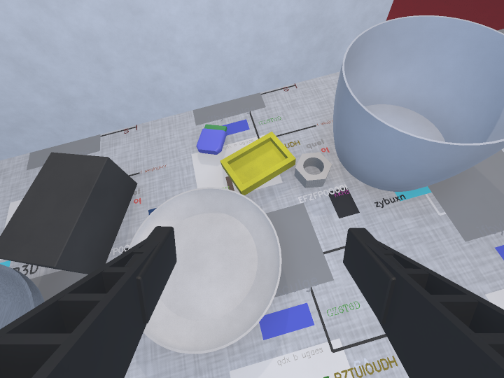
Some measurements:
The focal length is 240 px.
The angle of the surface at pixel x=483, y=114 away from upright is 8 degrees.
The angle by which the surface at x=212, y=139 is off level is 0 degrees.
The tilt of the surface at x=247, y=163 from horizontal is 0 degrees.
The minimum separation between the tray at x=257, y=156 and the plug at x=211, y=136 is 0.8 in.
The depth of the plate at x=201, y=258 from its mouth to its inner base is 0.6 in.
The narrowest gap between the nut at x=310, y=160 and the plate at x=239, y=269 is 2.5 in.
